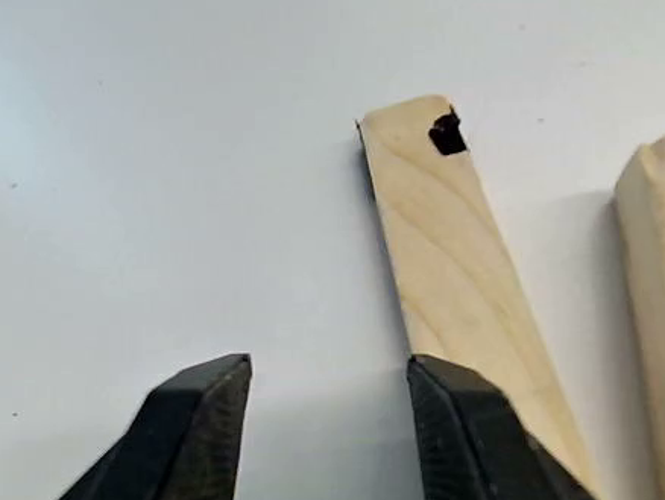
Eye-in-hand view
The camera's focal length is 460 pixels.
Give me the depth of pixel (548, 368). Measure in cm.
9.7
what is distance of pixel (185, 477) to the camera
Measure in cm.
5.9
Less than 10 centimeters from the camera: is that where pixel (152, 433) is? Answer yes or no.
Yes
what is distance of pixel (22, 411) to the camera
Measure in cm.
11.5
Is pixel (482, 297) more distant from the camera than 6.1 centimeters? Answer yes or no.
Yes
